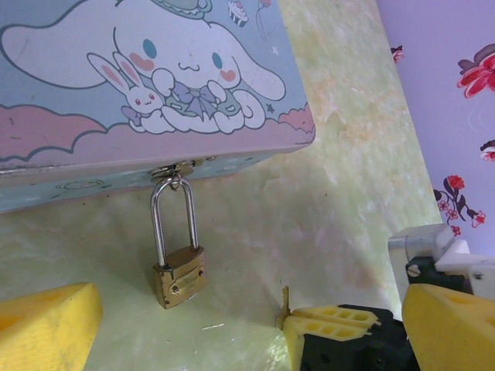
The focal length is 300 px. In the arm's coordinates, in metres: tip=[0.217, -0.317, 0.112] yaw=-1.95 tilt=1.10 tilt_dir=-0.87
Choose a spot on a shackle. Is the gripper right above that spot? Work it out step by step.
Shackle: at (175, 182)
Where the gripper would land: (128, 291)
Offset right in the picture ≈ -0.003 m
Offset up in the picture ≈ 0.050 m
Picture right, in the arm's axes = (cos(yaw), sin(yaw)) = (cos(-1.95), sin(-1.95)) = (-0.370, -0.929)
Picture up, in the arm's axes = (-sin(yaw), cos(yaw)) = (0.929, -0.370)
Move = offset right * picture right + offset up * picture up = -0.003 * (-0.370, -0.929) + 0.050 * (0.929, -0.370) = (0.048, -0.016) m
Target = tip + move = (0.217, -0.317) + (0.048, -0.016) = (0.265, -0.333) m
Distance to move = sqrt(0.048^2 + (-0.016)^2) = 0.051 m
Lined up (within 0.02 m)? 0.051 >= 0.02, so no
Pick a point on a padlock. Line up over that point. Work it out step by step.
Padlock: at (179, 270)
Where the gripper would land: (128, 291)
Offset right in the picture ≈ 0.018 m
Offset up in the picture ≈ 0.011 m
Picture right, in the arm's axes = (cos(yaw), sin(yaw)) = (cos(-1.95), sin(-1.95)) = (-0.370, -0.929)
Picture up, in the arm's axes = (-sin(yaw), cos(yaw)) = (0.929, -0.370)
Move = offset right * picture right + offset up * picture up = 0.018 * (-0.370, -0.929) + 0.011 * (0.929, -0.370) = (0.004, -0.021) m
Target = tip + move = (0.217, -0.317) + (0.004, -0.021) = (0.221, -0.338) m
Distance to move = sqrt(0.004^2 + (-0.021)^2) = 0.021 m
Lined up before moving (within 0.02 m)? 0.021 >= 0.02, so no
